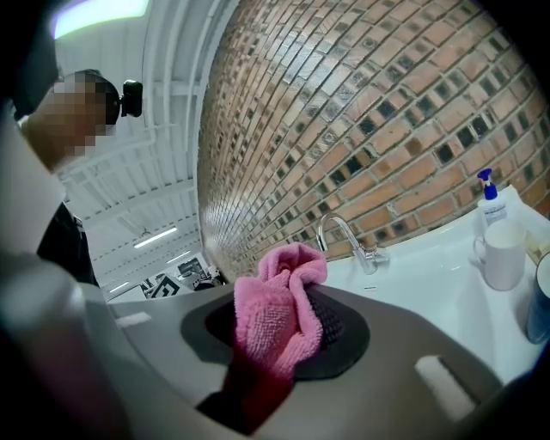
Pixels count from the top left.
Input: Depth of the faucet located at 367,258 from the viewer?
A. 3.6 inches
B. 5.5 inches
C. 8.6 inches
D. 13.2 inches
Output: D.
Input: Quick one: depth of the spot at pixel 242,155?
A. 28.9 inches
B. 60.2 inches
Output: A.
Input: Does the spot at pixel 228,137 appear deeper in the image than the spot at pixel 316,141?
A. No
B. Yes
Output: B.
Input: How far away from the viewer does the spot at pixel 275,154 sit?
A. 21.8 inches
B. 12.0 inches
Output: A.
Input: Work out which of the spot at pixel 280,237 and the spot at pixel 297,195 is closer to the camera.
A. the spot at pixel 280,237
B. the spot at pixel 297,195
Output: B.
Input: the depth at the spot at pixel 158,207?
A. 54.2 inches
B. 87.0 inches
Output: B.
